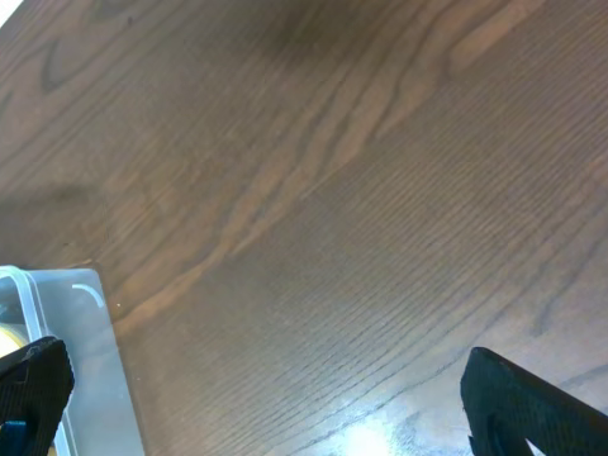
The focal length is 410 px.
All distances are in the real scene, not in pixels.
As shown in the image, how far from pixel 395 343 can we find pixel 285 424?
113 mm

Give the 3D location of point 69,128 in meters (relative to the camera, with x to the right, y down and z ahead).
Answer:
(-0.229, -0.097, 0.376)

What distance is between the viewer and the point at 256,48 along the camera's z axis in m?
0.340

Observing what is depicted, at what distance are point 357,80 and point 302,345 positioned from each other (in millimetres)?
214

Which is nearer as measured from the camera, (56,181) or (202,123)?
(202,123)

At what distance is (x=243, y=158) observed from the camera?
342mm

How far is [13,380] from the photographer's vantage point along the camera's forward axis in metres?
0.073

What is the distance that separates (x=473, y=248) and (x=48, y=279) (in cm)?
32.0

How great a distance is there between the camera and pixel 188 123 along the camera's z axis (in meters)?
0.352

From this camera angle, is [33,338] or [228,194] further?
[228,194]

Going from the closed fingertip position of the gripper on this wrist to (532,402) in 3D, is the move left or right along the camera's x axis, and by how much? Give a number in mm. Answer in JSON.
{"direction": "right", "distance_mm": 48}

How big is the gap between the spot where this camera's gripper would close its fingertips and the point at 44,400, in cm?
4.7

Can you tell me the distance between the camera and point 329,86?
32.8cm

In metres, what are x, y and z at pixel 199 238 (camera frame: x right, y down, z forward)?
(-0.091, 0.009, 0.350)

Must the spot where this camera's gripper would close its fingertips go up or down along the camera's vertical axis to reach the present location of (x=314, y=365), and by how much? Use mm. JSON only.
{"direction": "down", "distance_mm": 75}

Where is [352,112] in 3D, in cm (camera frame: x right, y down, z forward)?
(3.7, -9.0, 32.5)

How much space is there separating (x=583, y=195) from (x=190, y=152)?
29.5 cm

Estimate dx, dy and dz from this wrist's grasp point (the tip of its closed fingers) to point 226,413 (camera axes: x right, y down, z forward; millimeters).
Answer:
(-57, 124, 251)

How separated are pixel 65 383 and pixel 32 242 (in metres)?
0.365

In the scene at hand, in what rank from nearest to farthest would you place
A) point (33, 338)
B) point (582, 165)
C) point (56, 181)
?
point (33, 338)
point (582, 165)
point (56, 181)

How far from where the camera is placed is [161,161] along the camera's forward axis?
1.170 feet

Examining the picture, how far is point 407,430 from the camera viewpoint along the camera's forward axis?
317mm

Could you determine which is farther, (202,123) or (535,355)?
(202,123)

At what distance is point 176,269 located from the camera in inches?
13.94

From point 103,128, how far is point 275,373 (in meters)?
0.271

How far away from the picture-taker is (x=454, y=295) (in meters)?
0.311

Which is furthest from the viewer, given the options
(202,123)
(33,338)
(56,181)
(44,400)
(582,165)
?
(56,181)
